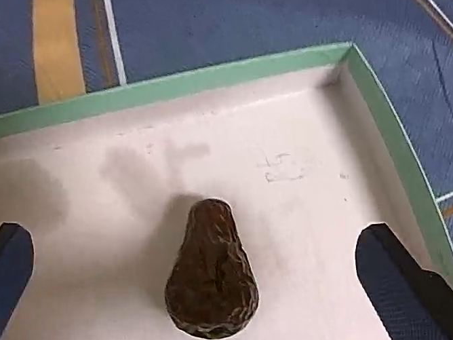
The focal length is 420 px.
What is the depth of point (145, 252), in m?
0.170
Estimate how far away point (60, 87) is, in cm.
21.0
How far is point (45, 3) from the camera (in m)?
0.240
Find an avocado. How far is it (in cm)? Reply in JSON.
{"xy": [211, 280], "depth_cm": 13.4}
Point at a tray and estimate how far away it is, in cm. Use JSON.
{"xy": [86, 106], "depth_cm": 18.1}
